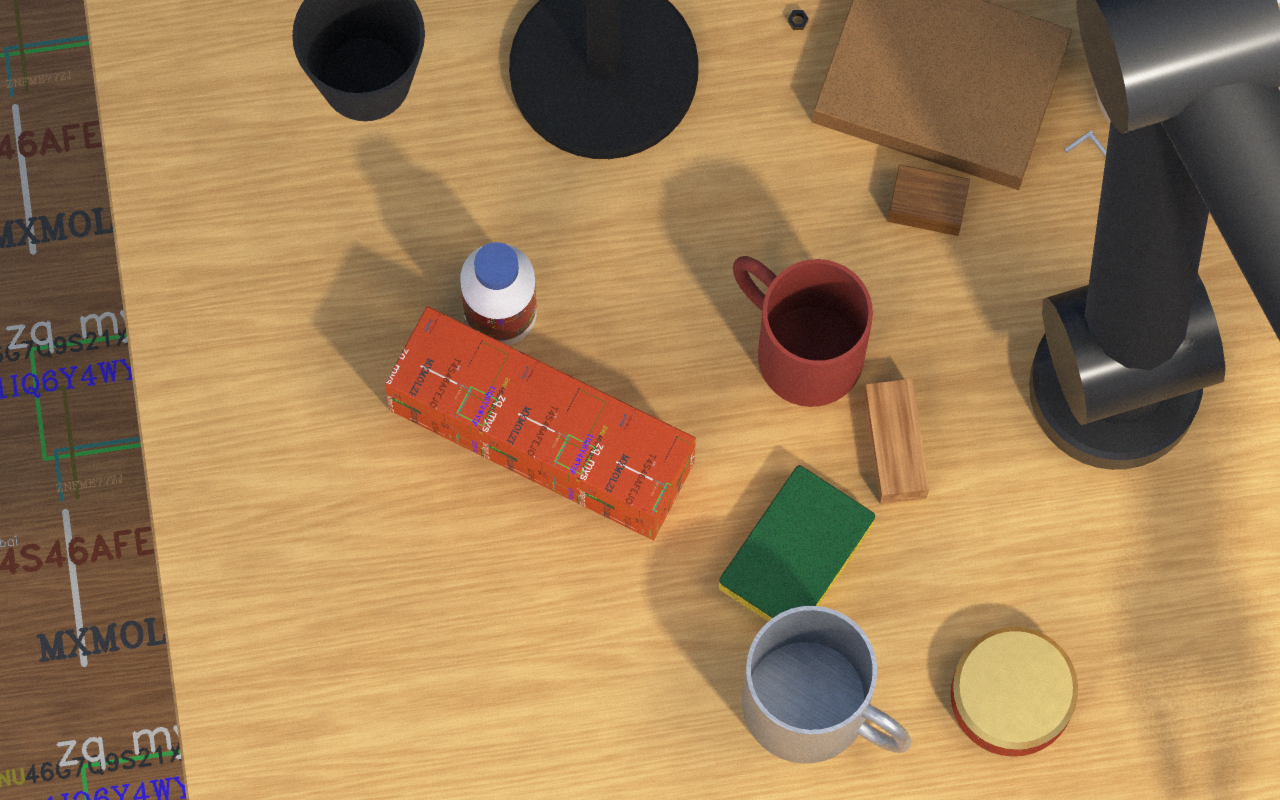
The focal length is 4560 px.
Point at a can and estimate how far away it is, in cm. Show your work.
Position in the image: (1014, 691)
Opposite edges: (985, 749), (1042, 633)
Apparent span = √((1042 - 985)² + (749 - 633)²) = 129 px
Actual span ≈ 8.9 cm
Depth = focal length · actual span / apparent span = 4560 · 8.9 / 129 = 314.6 cm
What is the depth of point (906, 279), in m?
3.209
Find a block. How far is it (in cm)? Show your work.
Position in the image: (896, 441)
Opposite edges: (887, 382), (905, 500)
Apparent span = √((905 - 887)² + (500 - 382)²) = 119 px
Actual span ≈ 8.4 cm
Depth = focal length · actual span / apparent span = 4560 · 8.4 / 119 = 321.9 cm
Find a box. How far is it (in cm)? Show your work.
Position in the image: (540, 423)
Opposite edges: (401, 354), (679, 491)
Apparent span = √((679 - 401)² + (491 - 354)²) = 310 px
Actual span ≈ 21.2 cm
Depth = focal length · actual span / apparent span = 4560 · 21.2 / 310 = 311.8 cm
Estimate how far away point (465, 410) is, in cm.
310.6
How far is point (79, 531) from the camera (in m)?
3.990
